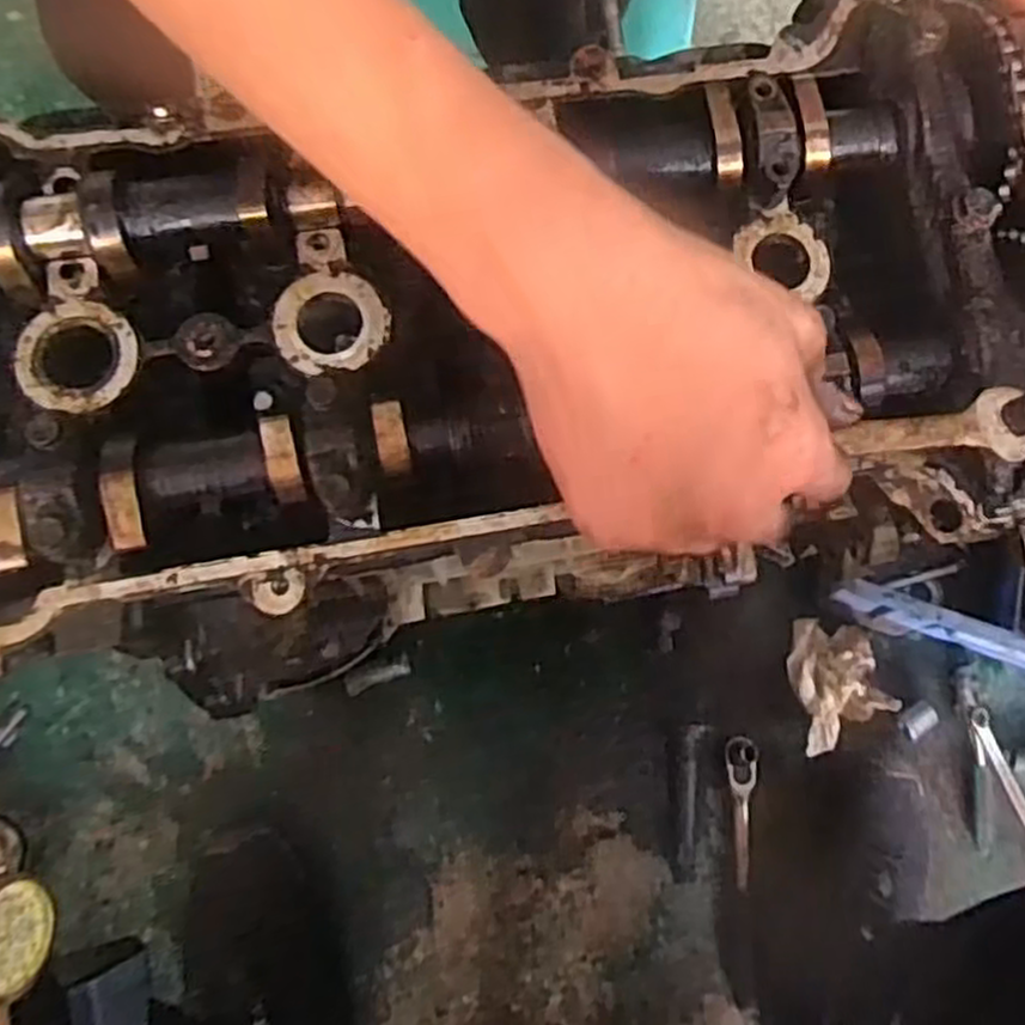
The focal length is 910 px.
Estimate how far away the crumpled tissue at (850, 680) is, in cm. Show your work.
Opposite edges: (802, 619), (851, 724)
True span across the line of sight ≈ 10.1 cm
Span in pixels = √((851 − 802)² + (724 − 619)²) = 116 px
Depth = focal length × true span / span in pixels = 910 × 10.1 / 116 = 79.2 cm
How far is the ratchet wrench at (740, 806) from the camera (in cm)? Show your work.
Opposite edges: (741, 735), (740, 890)
True span across the line of sight ≈ 12.9 cm
Span in pixels = √((741 − 740)² + (890 − 735)²) = 155 px
Depth = focal length × true span / span in pixels = 910 × 12.9 / 155 = 75.7 cm
